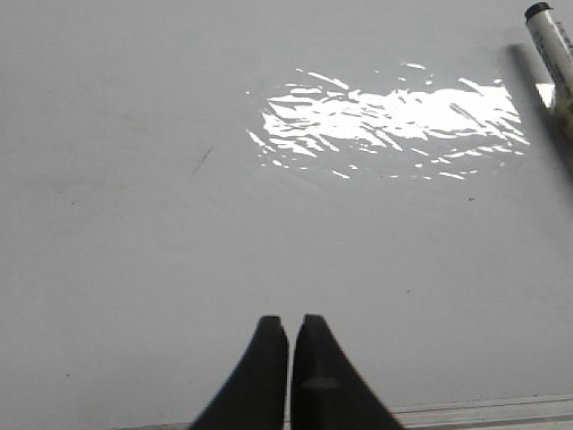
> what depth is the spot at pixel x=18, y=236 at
About 26.6 cm.
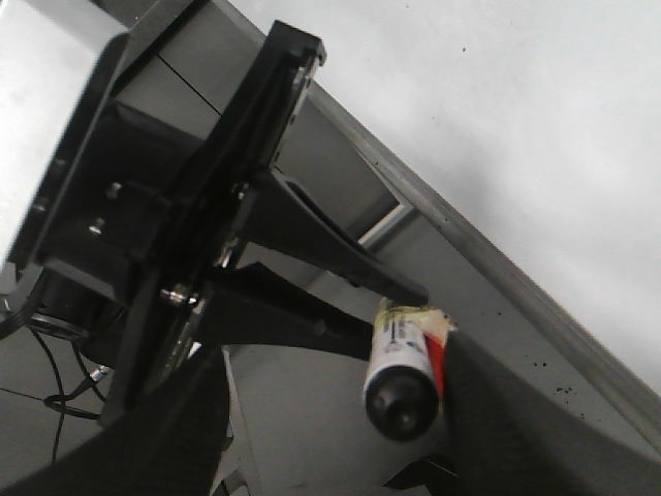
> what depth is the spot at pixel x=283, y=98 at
About 18.1 cm.
